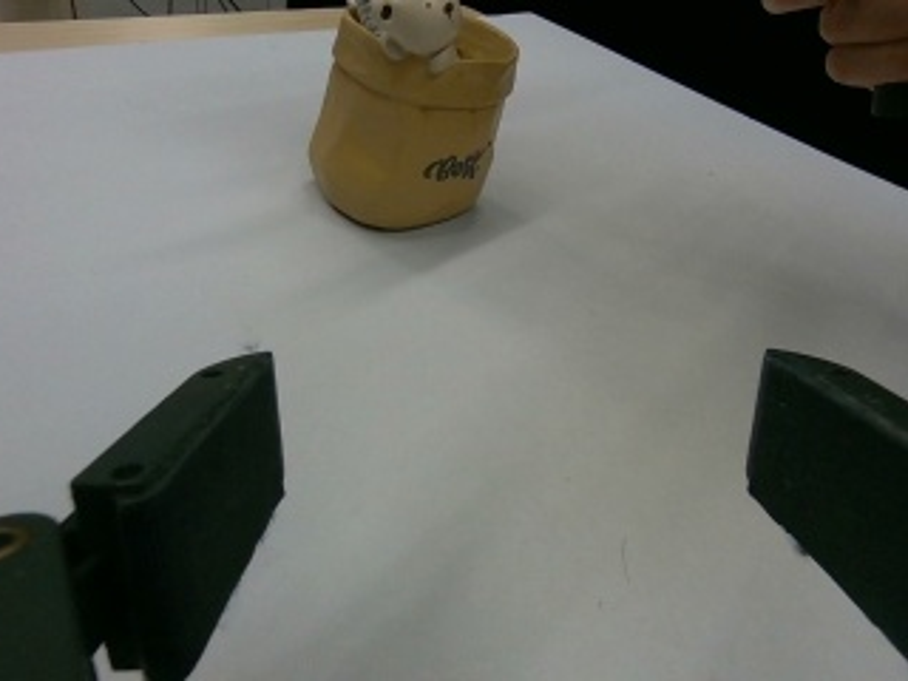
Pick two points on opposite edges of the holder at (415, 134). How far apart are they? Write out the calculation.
Physical size ≈ 7.5 cm
Edge pixels: (323, 96), (494, 137)
Size in pixels = √((494 - 323)² + (137 - 96)²) = 176 px
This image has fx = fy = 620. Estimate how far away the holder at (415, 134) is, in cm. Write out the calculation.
Depth = focal length · physical size / size in pixels = 620 · 7.5 / 176 = 26.4 cm
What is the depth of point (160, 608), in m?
0.07
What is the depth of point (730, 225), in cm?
36.7
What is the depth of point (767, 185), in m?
0.43
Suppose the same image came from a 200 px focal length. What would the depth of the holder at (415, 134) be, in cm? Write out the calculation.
Depth = focal length · physical size / size in pixels = 200 · 7.5 / 176 = 8.5 cm
